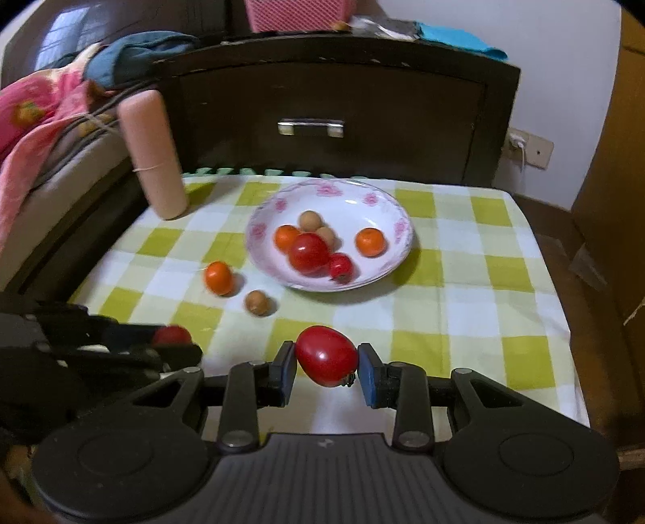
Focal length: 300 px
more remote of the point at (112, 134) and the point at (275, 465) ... point at (112, 134)
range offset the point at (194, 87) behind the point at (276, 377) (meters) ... 0.27
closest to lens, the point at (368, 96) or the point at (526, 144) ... point at (368, 96)
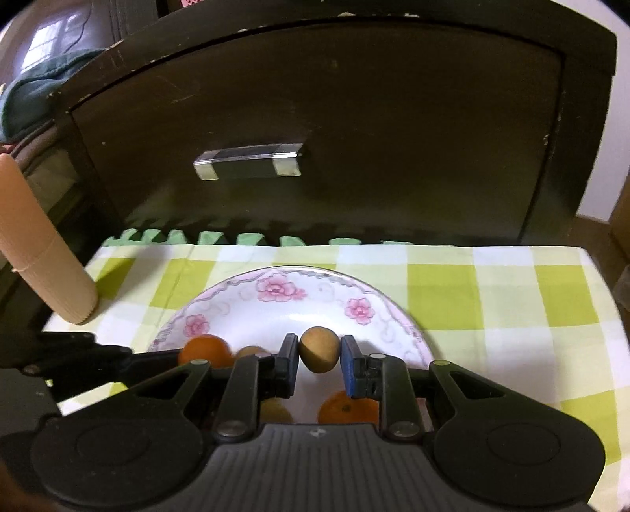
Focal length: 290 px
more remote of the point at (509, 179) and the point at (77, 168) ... point at (77, 168)
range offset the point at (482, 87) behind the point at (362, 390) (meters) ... 0.03
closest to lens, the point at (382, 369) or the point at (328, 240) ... point at (382, 369)
